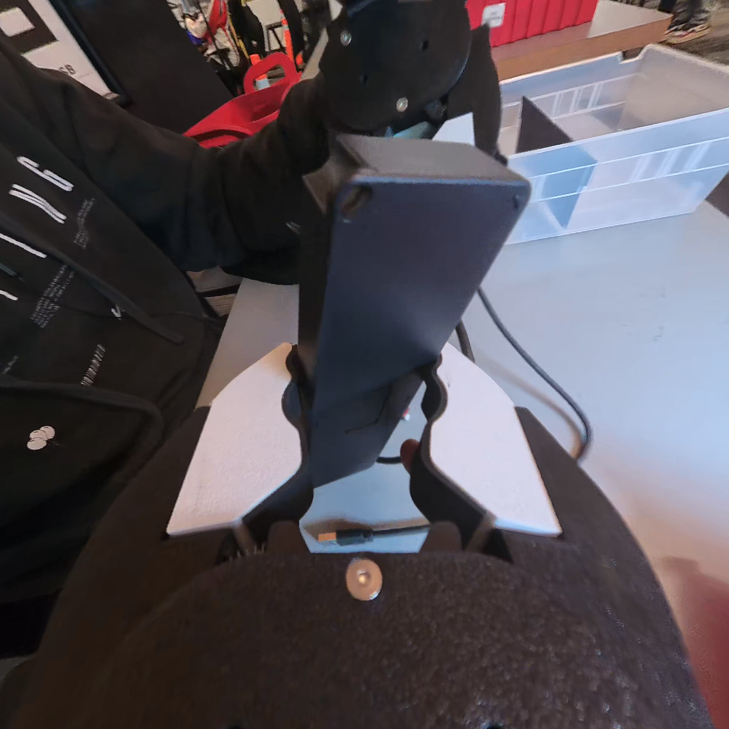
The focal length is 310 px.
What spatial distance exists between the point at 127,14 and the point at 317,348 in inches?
51.20

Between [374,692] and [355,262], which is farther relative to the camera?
[355,262]

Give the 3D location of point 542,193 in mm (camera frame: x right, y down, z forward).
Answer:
(178, -170, 305)

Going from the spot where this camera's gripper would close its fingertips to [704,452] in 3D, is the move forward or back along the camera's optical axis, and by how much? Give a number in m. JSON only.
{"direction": "forward", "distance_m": 0.057}

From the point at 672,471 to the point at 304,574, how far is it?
0.260 meters

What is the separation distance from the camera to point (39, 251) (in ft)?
0.811

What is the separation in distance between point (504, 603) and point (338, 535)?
179mm

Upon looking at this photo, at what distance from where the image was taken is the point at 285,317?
35.7cm

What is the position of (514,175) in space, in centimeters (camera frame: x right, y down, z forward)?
(3.2, -4.0, 6.5)

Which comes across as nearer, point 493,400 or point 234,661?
point 234,661

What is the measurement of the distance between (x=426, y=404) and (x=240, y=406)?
2.43 inches

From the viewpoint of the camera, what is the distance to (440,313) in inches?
3.53

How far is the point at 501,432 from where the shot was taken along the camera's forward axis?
8.2 centimetres

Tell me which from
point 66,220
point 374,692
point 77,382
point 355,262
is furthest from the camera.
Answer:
point 66,220

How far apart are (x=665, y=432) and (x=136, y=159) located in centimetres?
52.3

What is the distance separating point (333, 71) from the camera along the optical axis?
0.159m

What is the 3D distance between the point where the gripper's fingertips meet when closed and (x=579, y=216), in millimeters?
335

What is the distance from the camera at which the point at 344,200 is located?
55 millimetres

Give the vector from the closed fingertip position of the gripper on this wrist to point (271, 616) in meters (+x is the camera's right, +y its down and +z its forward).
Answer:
(-0.013, 0.046, -0.099)

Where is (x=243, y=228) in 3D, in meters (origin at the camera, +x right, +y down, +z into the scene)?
(-0.145, -0.164, 0.367)

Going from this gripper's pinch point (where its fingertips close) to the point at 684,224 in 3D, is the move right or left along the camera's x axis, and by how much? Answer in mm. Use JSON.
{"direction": "right", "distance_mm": 341}

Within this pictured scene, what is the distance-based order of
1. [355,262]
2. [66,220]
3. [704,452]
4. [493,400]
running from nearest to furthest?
1. [355,262]
2. [493,400]
3. [704,452]
4. [66,220]

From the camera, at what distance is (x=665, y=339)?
253 mm

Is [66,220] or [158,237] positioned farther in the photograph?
[158,237]

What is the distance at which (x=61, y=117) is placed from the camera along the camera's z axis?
28.0 centimetres

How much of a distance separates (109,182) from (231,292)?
0.218 m

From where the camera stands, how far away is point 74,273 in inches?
10.46
